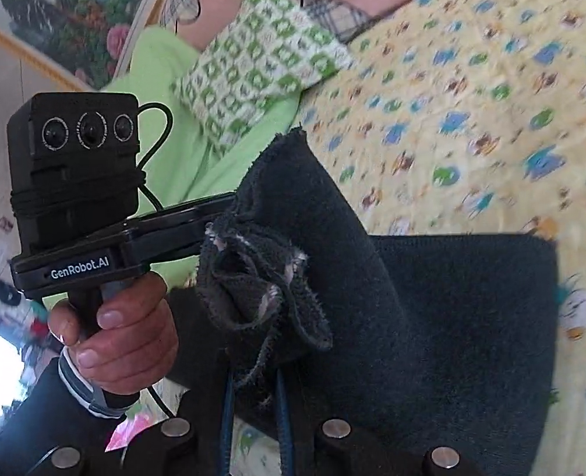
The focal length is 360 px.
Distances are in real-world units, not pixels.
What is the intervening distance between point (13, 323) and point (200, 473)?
3.130 meters

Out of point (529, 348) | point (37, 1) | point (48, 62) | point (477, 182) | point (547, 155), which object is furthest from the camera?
point (48, 62)

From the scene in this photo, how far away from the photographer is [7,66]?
1417mm

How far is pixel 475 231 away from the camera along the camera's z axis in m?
0.230

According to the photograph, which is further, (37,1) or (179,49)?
(37,1)

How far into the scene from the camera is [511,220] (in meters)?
0.206

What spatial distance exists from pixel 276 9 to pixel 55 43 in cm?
120.1

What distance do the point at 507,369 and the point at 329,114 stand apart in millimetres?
483

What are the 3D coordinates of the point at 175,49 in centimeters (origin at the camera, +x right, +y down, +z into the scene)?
(-25.7, -44.2, 71.5)

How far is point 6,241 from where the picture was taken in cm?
224.5

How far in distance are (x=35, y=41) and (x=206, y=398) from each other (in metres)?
1.804

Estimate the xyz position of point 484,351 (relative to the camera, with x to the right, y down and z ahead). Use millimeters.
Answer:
(99, 55, 157)

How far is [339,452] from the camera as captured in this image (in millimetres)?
66

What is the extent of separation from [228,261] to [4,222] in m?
3.172

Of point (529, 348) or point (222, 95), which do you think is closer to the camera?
point (529, 348)

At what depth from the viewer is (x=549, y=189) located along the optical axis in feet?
0.614

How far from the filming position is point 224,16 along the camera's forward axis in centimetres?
63.3

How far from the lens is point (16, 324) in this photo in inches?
85.99

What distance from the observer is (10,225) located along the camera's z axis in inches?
89.70

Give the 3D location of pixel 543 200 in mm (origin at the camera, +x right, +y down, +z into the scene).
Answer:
(160, -27, 188)

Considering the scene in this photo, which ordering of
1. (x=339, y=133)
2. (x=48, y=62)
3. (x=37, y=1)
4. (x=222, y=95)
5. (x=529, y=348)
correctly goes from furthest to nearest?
(x=48, y=62) > (x=37, y=1) > (x=222, y=95) > (x=339, y=133) > (x=529, y=348)

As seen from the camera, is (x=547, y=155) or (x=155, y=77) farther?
(x=155, y=77)

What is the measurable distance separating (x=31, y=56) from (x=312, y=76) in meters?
1.525
